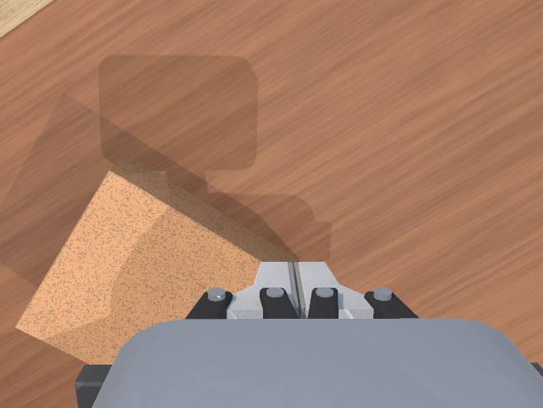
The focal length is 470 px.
The range from the camera to the point at (131, 216) is 23.8 centimeters.
Looking at the box at pixel (139, 264) and the point at (46, 400), the one further back is the point at (46, 400).
In camera coordinates, the point at (77, 54) has a depth of 25.3 centimeters.
Of the point at (451, 262) and the point at (185, 302), the one farther from the camera is the point at (451, 262).
The Euclidean distance from the box at pixel (139, 264) to the point at (185, 302) measures 3.2 centimeters.
